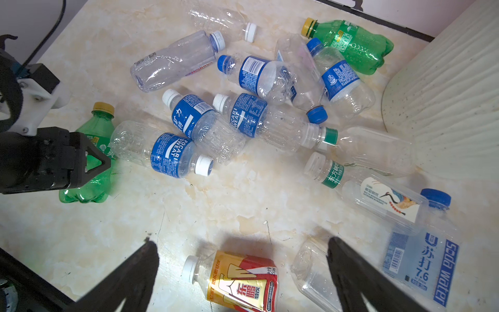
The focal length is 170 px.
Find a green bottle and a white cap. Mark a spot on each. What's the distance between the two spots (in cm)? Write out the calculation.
Green bottle: at (364, 48), depth ≈ 31.5 cm
White cap: at (191, 261), depth ≈ 25.1 cm
Offset in the image plane ≈ 43.6 cm
Depth offset = 31.5 − 25.1 = 6.4 cm
Straight-line distance = √(offset in the image plane² + depth offset²) = √(43.6² + 6.4²) = 44.1 cm
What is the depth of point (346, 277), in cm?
8.0
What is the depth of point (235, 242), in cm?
29.2
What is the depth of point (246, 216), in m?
0.301
